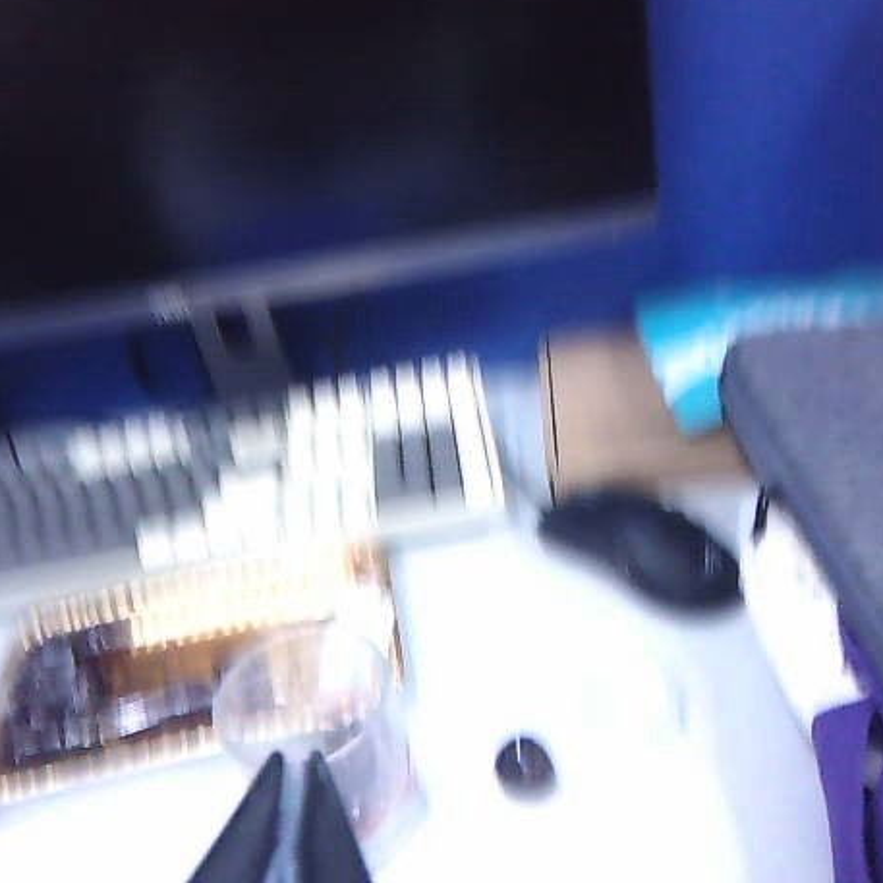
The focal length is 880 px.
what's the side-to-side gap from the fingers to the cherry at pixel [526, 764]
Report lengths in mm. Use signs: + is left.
-77

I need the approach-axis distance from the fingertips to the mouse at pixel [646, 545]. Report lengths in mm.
323

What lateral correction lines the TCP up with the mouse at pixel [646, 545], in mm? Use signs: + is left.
-153

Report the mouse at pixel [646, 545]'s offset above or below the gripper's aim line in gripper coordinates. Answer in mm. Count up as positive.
-237

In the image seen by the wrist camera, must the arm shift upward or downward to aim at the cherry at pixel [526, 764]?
down

